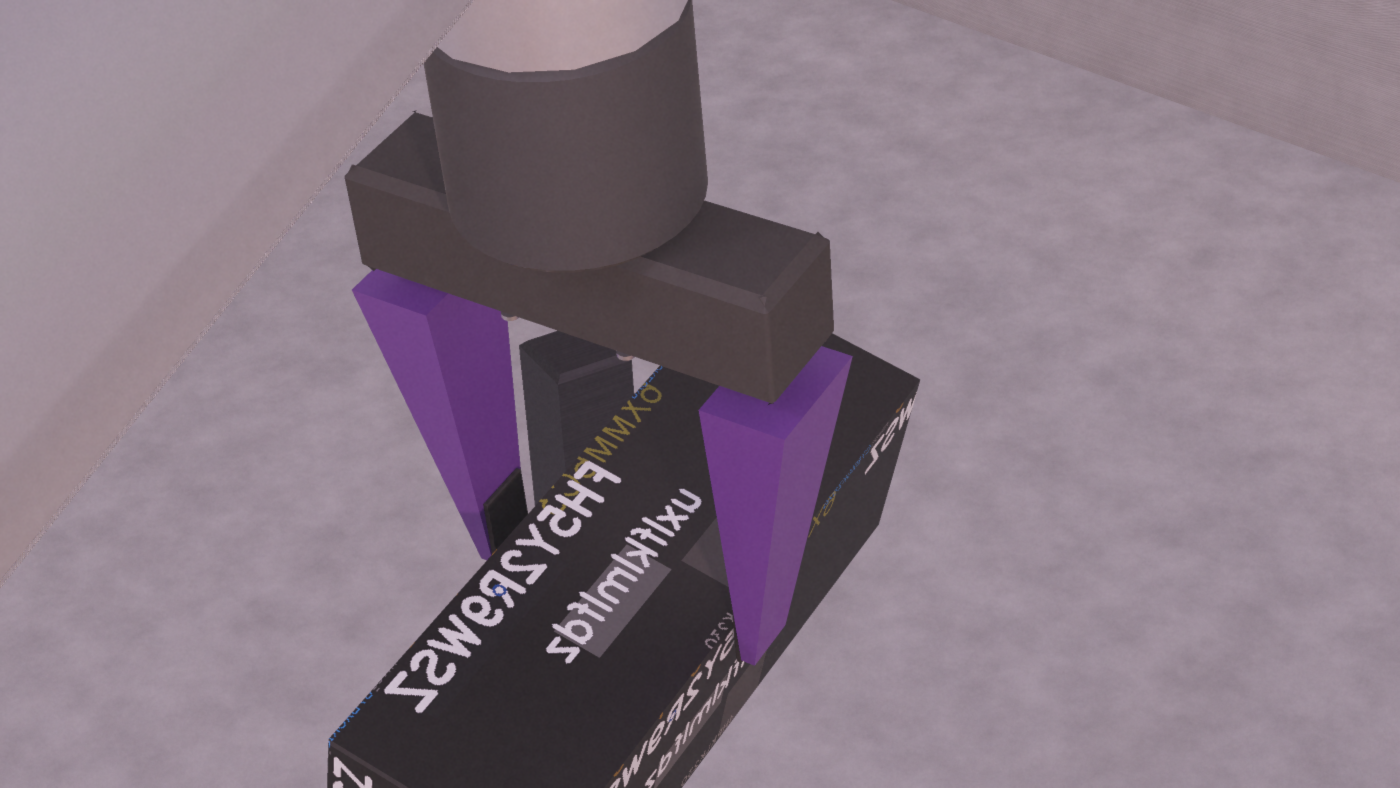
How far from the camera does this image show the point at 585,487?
2.272 ft

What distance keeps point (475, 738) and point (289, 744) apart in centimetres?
178.3

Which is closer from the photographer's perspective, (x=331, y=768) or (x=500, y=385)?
(x=331, y=768)

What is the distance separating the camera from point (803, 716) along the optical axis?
93.34 inches

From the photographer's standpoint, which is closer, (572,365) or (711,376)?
(711,376)

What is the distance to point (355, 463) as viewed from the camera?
9.041 feet

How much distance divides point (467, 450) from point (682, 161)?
13.3 cm

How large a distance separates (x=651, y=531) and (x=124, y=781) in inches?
69.30

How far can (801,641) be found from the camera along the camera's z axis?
97.01 inches

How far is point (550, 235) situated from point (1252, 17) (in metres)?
2.79

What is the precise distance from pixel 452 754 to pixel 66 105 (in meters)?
0.37

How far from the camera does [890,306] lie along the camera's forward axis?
2.98 metres

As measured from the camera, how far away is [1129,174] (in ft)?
10.57

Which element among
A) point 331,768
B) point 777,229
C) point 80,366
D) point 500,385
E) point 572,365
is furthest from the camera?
point 572,365

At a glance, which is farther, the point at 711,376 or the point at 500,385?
the point at 500,385

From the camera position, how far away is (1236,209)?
313.4 cm

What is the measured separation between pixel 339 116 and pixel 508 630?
0.33 metres

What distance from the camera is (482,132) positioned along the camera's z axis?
56.5 centimetres

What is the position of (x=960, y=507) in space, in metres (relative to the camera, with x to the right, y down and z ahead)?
(0.270, 0.118, 2.637)

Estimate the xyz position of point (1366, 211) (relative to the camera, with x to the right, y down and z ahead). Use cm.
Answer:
(81.5, -22.3, 311.5)

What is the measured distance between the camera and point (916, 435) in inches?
108.34

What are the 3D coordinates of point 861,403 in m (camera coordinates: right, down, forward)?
(0.046, 0.003, 0.726)

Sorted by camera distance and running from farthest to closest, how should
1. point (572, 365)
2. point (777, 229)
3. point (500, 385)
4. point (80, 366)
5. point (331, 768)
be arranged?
point (572, 365), point (500, 385), point (331, 768), point (777, 229), point (80, 366)
